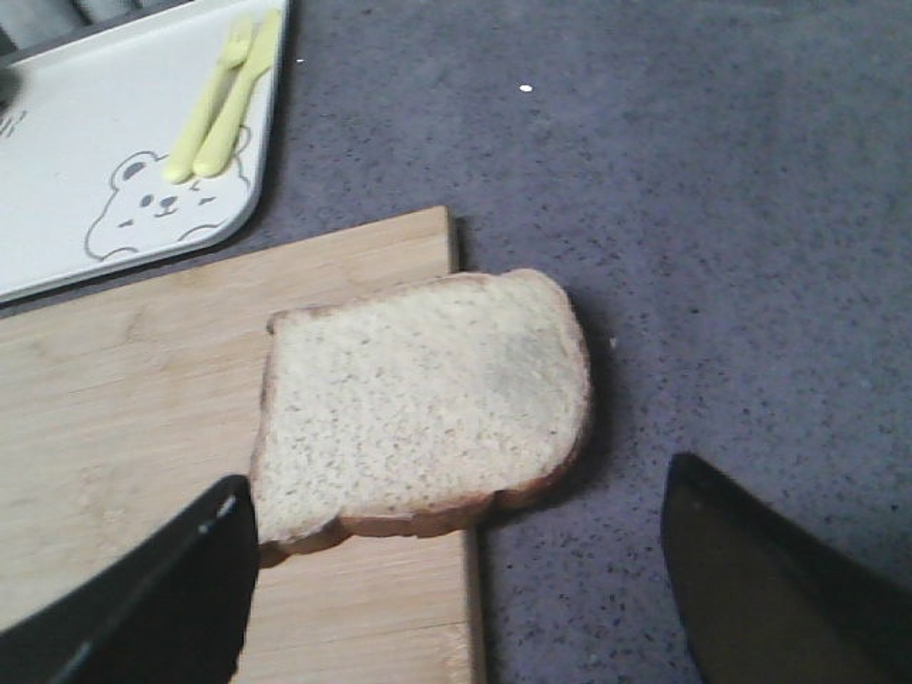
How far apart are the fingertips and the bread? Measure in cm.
roughly 16 cm
